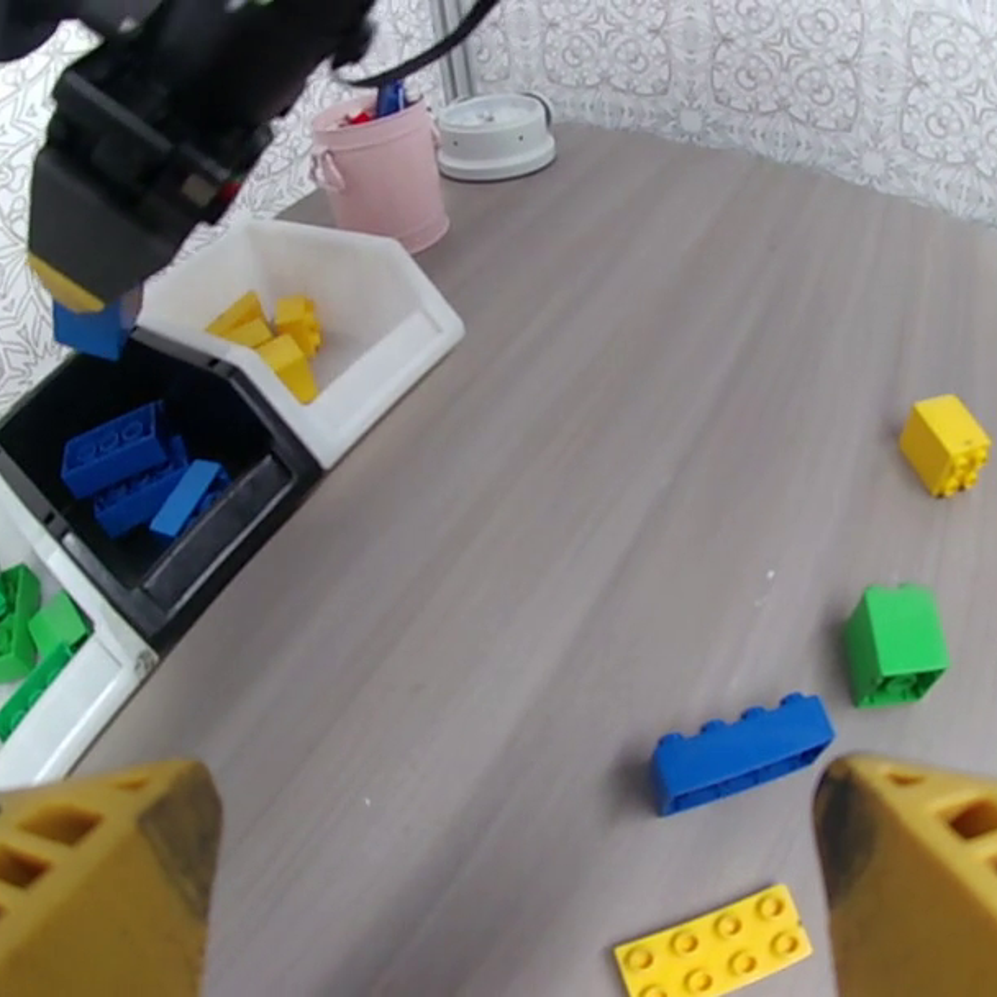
Which sits closer to the frame's right border: the yellow lego near (946,445) or the blue lego near (727,760)?
Answer:
The yellow lego
To put the black container near (158,582) at the image centre by sliding the object itself, should it move left or right?
Answer:
Right
Would a coin placed midway between the yellow lego near (946,445) and the blue lego near (727,760) be on the right of the blue lego near (727,760) in the photo?
Answer:
Yes
